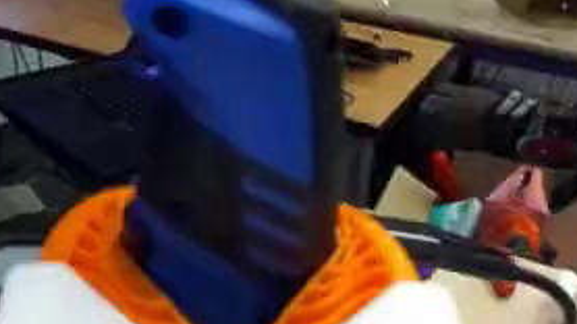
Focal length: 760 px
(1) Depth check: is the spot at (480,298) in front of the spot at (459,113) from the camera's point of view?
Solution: Yes.
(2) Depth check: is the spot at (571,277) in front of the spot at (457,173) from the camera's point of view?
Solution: Yes.
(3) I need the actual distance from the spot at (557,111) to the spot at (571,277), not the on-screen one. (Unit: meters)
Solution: 2.05
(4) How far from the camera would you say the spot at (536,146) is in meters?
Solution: 2.50
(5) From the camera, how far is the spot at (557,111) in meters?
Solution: 2.72
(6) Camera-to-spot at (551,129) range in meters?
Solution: 2.66
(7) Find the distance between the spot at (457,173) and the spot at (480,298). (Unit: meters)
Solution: 0.35
